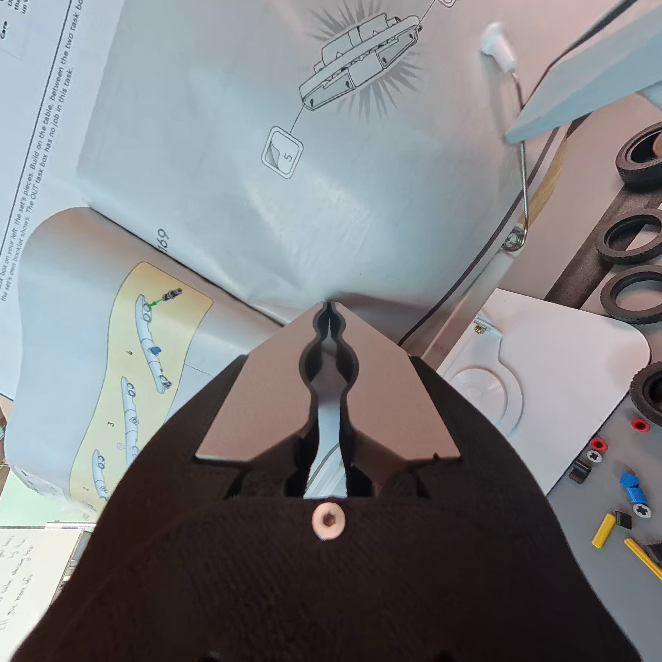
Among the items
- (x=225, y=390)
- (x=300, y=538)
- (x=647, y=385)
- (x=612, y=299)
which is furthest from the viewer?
(x=612, y=299)

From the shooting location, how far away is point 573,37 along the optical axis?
0.396 feet

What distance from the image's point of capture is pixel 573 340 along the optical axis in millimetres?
232

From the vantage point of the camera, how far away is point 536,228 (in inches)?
11.73

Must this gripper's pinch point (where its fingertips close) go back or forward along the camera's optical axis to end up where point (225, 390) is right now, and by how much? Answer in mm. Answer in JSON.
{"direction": "back", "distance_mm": 71}

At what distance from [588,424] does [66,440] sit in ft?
1.155

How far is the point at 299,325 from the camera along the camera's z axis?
0.367ft

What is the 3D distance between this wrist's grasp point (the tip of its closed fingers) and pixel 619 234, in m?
0.266

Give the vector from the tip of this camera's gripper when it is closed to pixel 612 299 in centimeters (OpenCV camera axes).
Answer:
(21.8, -1.0, 6.2)

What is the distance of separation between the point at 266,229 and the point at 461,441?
0.412 feet

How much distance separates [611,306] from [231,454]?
0.284m

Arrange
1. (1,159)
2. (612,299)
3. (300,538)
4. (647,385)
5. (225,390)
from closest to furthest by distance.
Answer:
(300,538), (225,390), (1,159), (647,385), (612,299)

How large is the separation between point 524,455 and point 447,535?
241 mm

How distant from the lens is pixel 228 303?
146mm

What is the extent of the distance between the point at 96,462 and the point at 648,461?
0.348 meters

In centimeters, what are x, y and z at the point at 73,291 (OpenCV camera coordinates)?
(-12.6, -1.9, 13.6)

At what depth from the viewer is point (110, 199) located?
0.139m

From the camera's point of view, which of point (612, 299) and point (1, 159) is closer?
point (1, 159)

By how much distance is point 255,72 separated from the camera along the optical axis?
0.125 metres

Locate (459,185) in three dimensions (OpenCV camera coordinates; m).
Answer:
(0.060, -0.068, 0.130)

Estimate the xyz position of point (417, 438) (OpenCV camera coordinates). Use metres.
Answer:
(0.022, 0.027, 0.069)

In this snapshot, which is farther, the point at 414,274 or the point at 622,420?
the point at 622,420

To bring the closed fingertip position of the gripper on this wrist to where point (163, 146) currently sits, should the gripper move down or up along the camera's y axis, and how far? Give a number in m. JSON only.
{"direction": "up", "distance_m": 0.075}

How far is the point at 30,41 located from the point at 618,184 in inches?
16.77

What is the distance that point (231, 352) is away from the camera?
142 millimetres

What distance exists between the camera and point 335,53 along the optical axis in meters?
0.122

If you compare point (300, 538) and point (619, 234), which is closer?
point (300, 538)
